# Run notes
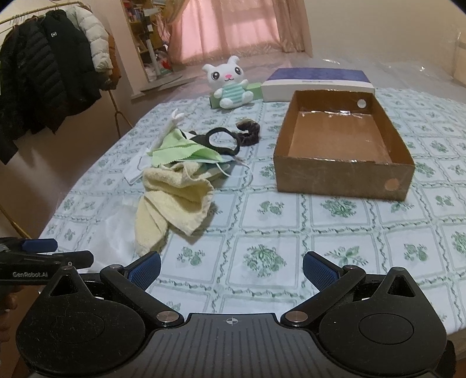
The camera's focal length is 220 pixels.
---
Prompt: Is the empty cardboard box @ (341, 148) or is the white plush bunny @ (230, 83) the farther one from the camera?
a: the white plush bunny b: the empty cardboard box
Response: a: the white plush bunny

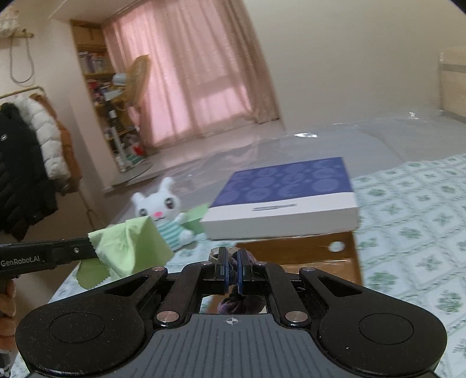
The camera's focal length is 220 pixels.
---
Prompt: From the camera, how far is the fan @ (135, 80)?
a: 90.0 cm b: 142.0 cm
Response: b: 142.0 cm

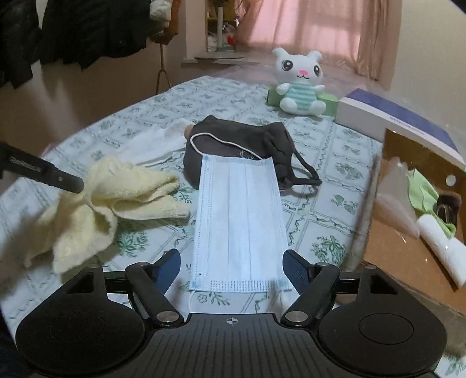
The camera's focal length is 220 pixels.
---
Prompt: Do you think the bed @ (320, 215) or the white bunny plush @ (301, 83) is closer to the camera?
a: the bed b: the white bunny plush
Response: a: the bed

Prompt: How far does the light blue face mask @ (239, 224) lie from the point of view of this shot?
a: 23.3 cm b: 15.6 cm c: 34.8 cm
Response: a: 23.3 cm

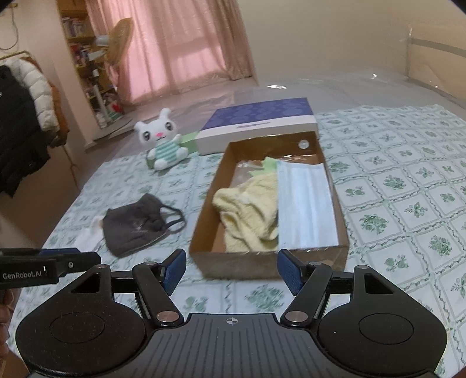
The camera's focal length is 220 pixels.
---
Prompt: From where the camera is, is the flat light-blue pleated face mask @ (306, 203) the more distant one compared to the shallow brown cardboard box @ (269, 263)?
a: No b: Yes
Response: b: Yes

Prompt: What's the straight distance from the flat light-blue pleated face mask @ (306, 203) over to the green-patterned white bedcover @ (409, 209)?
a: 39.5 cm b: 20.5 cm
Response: b: 20.5 cm

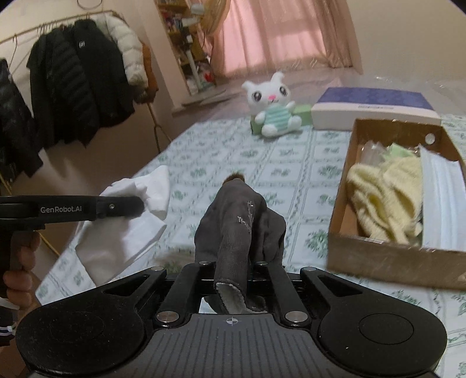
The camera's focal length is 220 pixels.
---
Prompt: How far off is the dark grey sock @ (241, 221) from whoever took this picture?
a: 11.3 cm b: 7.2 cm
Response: a: 11.3 cm

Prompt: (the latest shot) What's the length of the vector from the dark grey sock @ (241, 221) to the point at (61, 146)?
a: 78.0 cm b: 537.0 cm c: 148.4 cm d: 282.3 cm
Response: c: 148.4 cm

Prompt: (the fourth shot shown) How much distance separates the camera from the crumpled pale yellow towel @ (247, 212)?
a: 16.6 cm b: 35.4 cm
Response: b: 35.4 cm

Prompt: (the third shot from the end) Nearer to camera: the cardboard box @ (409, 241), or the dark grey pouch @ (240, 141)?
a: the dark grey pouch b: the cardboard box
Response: b: the cardboard box

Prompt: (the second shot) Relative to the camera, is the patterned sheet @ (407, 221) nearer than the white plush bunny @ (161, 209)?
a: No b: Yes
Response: b: Yes

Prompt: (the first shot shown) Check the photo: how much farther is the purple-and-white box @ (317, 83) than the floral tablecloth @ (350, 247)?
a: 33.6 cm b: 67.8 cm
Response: a: 33.6 cm

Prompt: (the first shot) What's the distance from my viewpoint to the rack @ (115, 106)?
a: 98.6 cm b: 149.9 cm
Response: b: 149.9 cm

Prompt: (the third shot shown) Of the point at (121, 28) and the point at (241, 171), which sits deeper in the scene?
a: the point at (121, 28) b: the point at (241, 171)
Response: a: the point at (121, 28)

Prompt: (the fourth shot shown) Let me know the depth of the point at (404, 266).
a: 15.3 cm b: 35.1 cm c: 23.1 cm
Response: c: 23.1 cm

